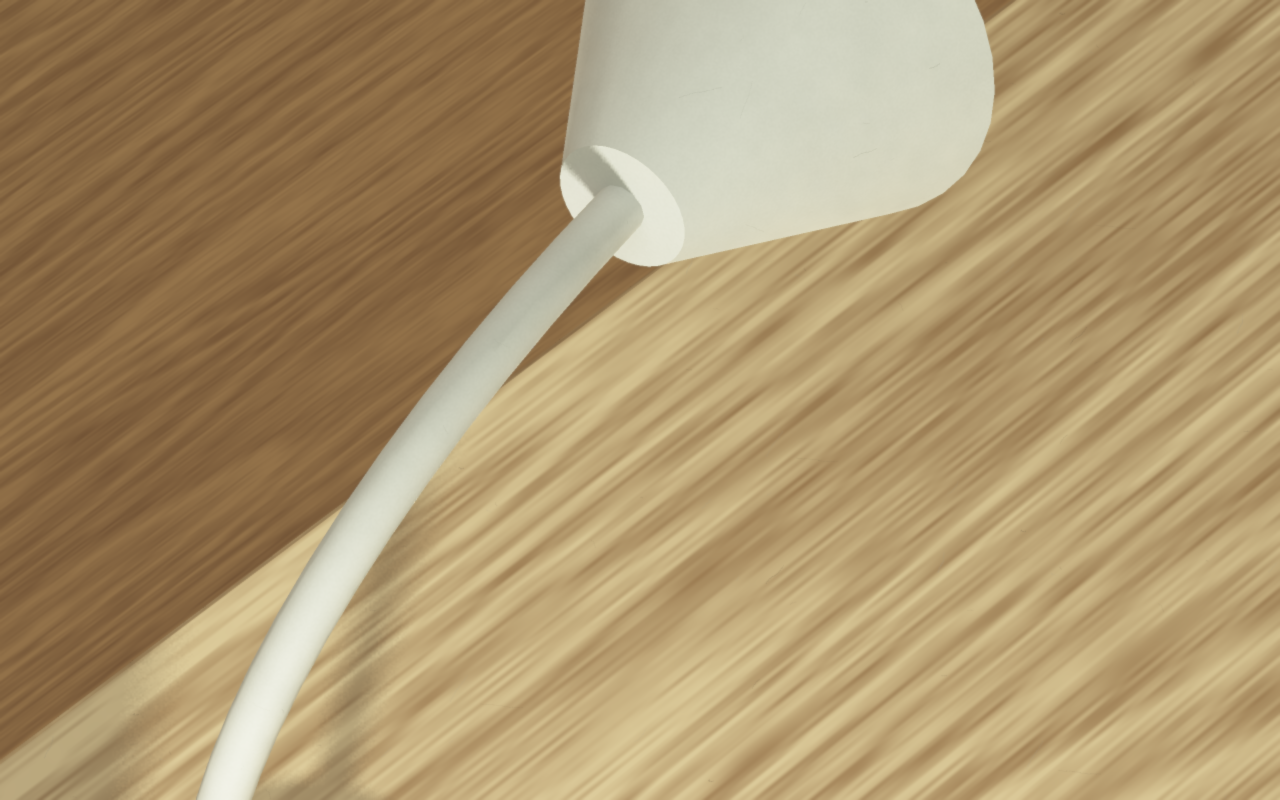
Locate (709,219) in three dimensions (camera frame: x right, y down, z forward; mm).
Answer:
(19, -49, 667)

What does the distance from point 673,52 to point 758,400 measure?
40.7cm

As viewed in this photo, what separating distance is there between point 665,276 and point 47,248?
2.888 feet

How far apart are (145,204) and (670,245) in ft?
4.034

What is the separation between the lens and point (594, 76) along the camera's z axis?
2.217 feet

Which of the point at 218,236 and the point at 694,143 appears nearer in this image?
the point at 694,143

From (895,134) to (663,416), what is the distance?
38.4 centimetres

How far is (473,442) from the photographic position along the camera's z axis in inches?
41.44

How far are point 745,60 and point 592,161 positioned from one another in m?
0.049

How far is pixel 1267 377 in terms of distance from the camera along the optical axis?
3.476ft

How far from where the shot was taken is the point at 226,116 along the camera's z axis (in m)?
1.857

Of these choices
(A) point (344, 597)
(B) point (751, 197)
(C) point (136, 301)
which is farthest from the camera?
(C) point (136, 301)

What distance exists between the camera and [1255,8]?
3.631 feet

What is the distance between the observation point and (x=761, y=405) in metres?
1.057

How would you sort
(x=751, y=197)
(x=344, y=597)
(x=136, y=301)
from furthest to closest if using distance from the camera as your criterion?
(x=136, y=301), (x=751, y=197), (x=344, y=597)

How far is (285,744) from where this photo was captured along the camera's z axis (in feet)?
3.338

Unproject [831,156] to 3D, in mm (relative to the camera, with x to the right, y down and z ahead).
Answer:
(52, -66, 677)

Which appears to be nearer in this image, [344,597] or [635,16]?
[344,597]

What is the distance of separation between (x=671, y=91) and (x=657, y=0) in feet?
0.095

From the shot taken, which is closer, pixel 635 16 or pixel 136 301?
pixel 635 16

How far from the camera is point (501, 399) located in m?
1.058

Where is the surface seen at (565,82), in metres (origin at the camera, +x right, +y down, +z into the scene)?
(-0.056, -0.238, 1.864)

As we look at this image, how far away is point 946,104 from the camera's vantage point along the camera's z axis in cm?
68.9
